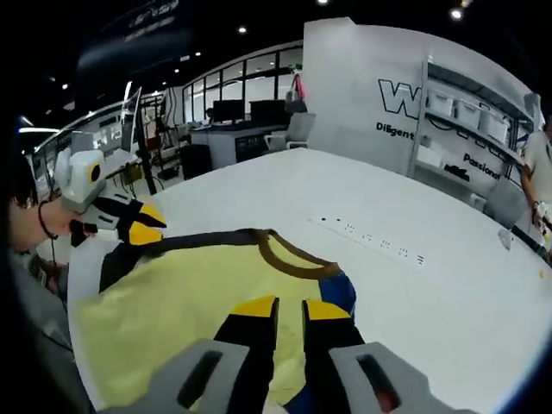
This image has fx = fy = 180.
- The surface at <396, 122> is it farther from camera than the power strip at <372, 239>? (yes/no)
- yes
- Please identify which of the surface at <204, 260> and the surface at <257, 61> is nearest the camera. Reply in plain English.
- The surface at <204, 260>.
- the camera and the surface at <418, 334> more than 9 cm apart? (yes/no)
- yes
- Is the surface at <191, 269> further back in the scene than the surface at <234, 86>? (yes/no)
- no
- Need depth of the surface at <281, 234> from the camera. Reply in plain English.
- 34.6 cm, roughly.
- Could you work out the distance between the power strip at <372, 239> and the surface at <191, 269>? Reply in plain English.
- Looks like 33.6 cm.
